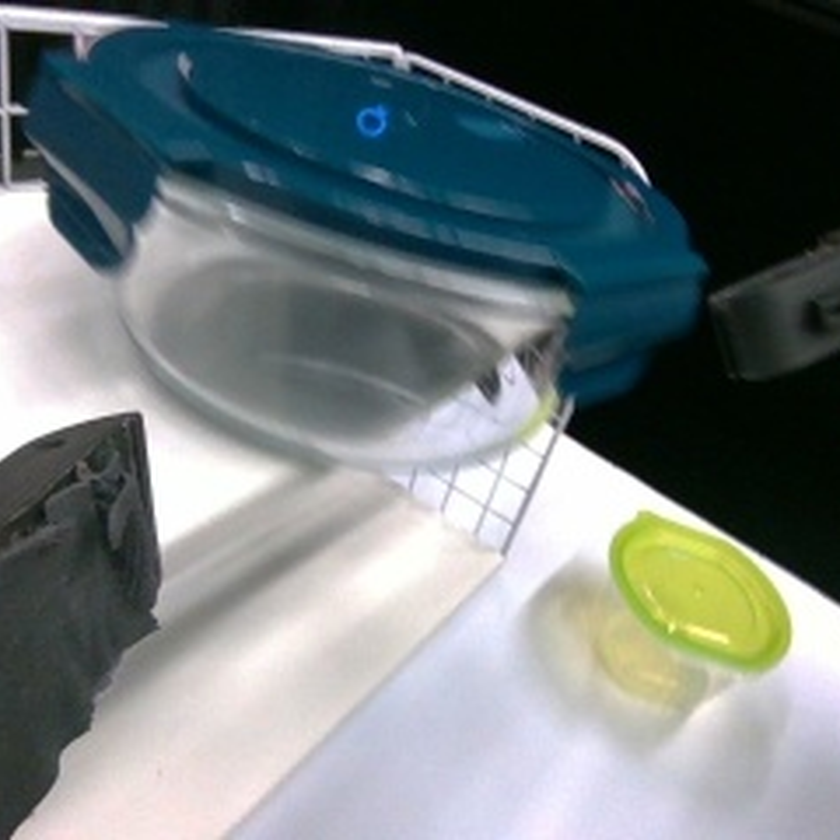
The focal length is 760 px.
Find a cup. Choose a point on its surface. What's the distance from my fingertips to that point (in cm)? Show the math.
Where the fingertips would meet: at (516, 470), depth ≈ 11.4 cm
Cup: at (691, 593), depth ≈ 40.9 cm
Ahead = object depth − fingertip depth = 40.9 − 11.4 = 29.5 cm
Right of the fingertips ≈ 11.9 cm
Down from the fingertips ≈ 8.6 cm
Total distance = √(ahead² + right² + down²) = √(29.5² + 11.9² + 8.6²) = 33.0 cm
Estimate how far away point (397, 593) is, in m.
0.41
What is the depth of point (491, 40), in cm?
124.6
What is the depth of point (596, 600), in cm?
47.1
